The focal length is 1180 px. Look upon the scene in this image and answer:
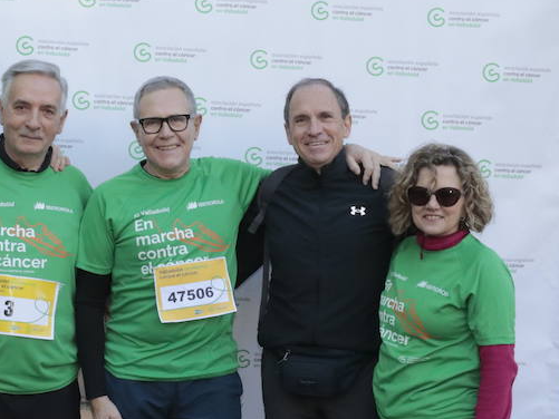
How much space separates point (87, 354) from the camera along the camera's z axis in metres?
3.72

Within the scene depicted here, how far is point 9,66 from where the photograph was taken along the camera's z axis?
14.1 feet

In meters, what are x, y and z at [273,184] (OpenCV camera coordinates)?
(-0.02, -0.08, 3.88)

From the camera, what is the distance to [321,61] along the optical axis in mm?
4600

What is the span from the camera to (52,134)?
3.78 meters

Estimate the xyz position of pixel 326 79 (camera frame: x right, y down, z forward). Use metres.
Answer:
(0.16, -0.46, 4.24)

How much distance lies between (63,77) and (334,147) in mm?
1005

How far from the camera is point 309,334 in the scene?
3738mm

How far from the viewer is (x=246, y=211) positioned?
3959 millimetres

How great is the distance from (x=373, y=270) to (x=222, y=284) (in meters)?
0.48

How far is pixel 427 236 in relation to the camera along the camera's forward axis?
12.0ft

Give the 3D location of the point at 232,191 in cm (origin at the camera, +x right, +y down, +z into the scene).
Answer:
(-16, -6, 393)

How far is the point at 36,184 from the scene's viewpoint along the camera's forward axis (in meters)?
3.78

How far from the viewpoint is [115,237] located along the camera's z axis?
376 cm
